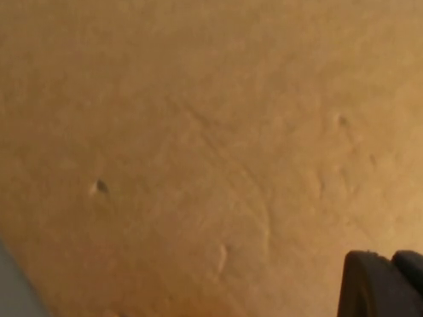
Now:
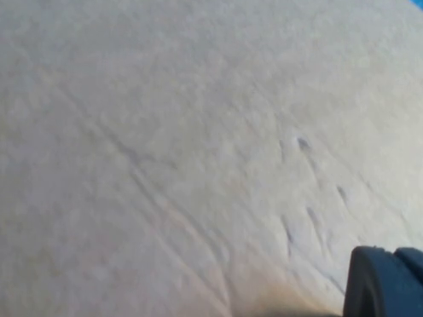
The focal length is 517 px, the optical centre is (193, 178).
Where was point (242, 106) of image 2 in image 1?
[293, 91]
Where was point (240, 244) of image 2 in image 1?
[281, 187]
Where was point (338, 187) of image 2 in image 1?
[370, 154]
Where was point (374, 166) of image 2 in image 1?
[405, 142]
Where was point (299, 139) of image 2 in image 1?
[340, 117]
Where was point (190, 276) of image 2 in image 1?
[241, 203]
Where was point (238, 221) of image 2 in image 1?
[281, 171]
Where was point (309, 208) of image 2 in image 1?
[341, 168]
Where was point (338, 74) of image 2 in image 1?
[382, 70]
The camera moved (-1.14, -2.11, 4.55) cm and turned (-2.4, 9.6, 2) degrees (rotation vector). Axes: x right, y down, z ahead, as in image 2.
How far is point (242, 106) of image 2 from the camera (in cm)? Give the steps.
In image 1: (293, 91)
Lens distortion: small
With the camera's turn undone = (293, 91) rotated by (2.4, -9.6, -2) degrees = (202, 68)
Disparity in x = 202 - 242 = -40 px
Pixels from centre = 202 - 193 = 9 px
Depth = (focal length * move right - pixels from centre * move ahead) / disparity = (517 * (-1.14) - 9 * 4.55) / (-40) = (-589.38 - 40.95) / (-40) = -630.33 / (-40) = 15.8 cm
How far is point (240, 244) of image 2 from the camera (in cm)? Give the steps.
In image 1: (281, 187)
Lens distortion: small
With the camera's turn undone = (281, 187) rotated by (2.4, -9.6, -2) degrees = (193, 164)
Disparity in y = 164 - 244 = -80 px
Pixels from centre = 164 - 178 = -14 px
Depth = (focal length * move down - pixels from centre * move ahead) / disparity = (517 * (-2.11) - (-14) * 4.55) / (-80) = (-1090.87 - (-63.7)) / (-80) = -1027.17 / (-80) = 12.8 cm
